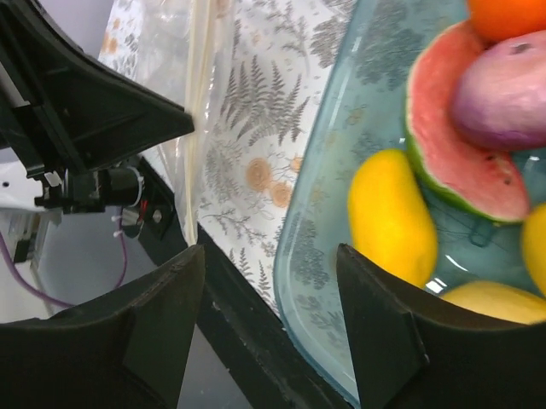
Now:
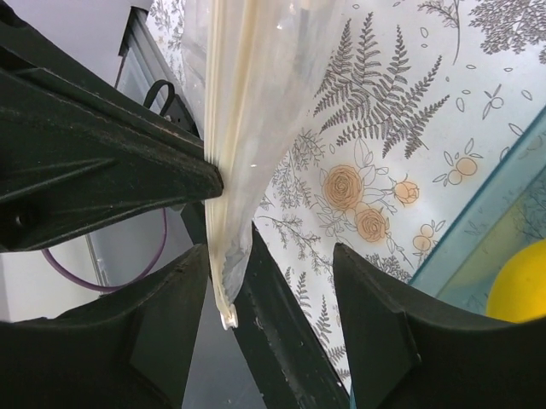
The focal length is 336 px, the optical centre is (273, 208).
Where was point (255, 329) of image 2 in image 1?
[214, 312]
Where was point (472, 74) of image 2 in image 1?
[318, 81]
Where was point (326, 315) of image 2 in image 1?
[264, 275]
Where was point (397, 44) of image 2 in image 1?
[274, 72]
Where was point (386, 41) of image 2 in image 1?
[267, 71]
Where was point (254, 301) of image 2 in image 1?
[209, 289]
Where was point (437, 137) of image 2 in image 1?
[308, 124]
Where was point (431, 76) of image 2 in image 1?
[296, 87]
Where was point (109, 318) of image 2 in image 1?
on the gripper
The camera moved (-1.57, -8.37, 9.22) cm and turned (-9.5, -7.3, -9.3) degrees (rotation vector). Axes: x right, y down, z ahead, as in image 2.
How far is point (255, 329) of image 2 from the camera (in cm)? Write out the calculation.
Same point in image 1: (214, 312)
Lens distortion: small
Corrected for the turn = (214, 312) rotated by (9.5, 7.3, 9.3) degrees = (248, 246)
Shift in y = 246 - 329 = -83 px
Pixels from centre = 246 - 208 = 38 px
Depth = (focal length * move down - pixels from centre * move ahead) / shift = (336 * (-8.37) - 38 * 9.22) / (-83) = (-2812.32 - 350.36) / (-83) = -3162.68 / (-83) = 38.1 cm
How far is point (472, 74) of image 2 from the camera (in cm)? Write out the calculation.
Same point in image 1: (318, 81)
Lens distortion: small
Corrected for the turn = (318, 81) rotated by (9.5, 7.3, 9.3) degrees = (395, 21)
Shift in x = 395 - 472 = -77 px
Pixels from centre = 395 - 273 = 122 px
Depth = (focal length * move right - pixels from centre * move ahead) / shift = (336 * (-1.57) - 122 * 9.22) / (-77) = (-527.52 - 1124.84) / (-77) = -1652.36 / (-77) = 21.5 cm
